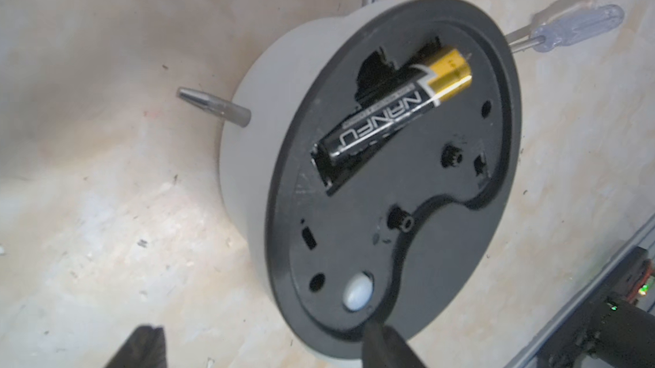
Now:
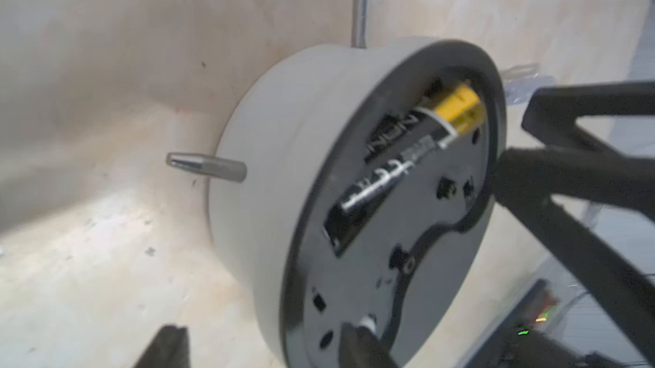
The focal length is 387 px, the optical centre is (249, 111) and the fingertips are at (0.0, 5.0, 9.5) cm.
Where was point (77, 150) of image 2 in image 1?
[55, 159]
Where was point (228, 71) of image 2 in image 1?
[192, 69]
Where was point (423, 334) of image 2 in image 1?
[437, 308]
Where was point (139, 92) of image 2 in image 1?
[105, 101]
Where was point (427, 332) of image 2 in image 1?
[441, 305]
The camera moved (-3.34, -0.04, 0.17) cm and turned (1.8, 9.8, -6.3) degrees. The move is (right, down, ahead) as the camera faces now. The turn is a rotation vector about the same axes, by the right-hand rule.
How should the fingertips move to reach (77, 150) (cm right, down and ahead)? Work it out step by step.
Match in image 1: (55, 159)
Lens distortion: small
Without the rotation = (55, 159) rotated by (-1.8, -9.8, 6.3) degrees = (-43, 149)
Parallax in x = -43 − 77 = -120 px
Pixels from centre = -43 − 249 = -292 px
Depth = (focal length × move right − pixels from centre × move ahead) ÷ parallax = (387 × (-3.34) − (-292) × 0.17) ÷ (-120) = (-1292.58 − (-49.64)) ÷ (-120) = -1242.94 ÷ (-120) = 10.4 cm
Right of the camera = (x − centre x) × depth ÷ focal length = (77 − 249) × 10.4 ÷ 387 = -4.6 cm
Down from the camera = (y − centre y) × depth ÷ focal length = (150 − 111) × 10.4 ÷ 387 = 1.0 cm
From the fingertips = (right, down, depth) − fingertips = (-4.6, 1.0, 10.4) − (0.0, 5.0, 9.5) = (-4.6, -4.0, 0.9) cm
If I closed now, would that point be between the fingertips? no
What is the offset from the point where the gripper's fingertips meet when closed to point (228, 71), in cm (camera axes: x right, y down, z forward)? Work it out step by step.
Match in image 1: (192, 69)
Lens distortion: small
Without the rotation = (192, 69) rotated by (-1.8, -9.8, 6.3) degrees = (127, 70)
Parallax in x = 127 − 228 = -101 px
Pixels from centre = 127 − 249 = -122 px
Depth = (focal length × move right − pixels from centre × move ahead) ÷ parallax = (387 × (-3.34) − (-122) × 0.17) ÷ (-101) = (-1292.58 − (-20.74)) ÷ (-101) = -1271.84 ÷ (-101) = 12.6 cm
Right of the camera = (x − centre x) × depth ÷ focal length = (228 − 249) × 12.6 ÷ 387 = -0.7 cm
Down from the camera = (y − centre y) × depth ÷ focal length = (71 − 111) × 12.6 ÷ 387 = -1.3 cm
From the fingertips = (right, down, depth) − fingertips = (-0.7, -1.3, 12.6) − (0.0, 5.0, 9.5) = (-0.7, -6.3, 3.1) cm
If I closed now, would that point be between the fingertips? no
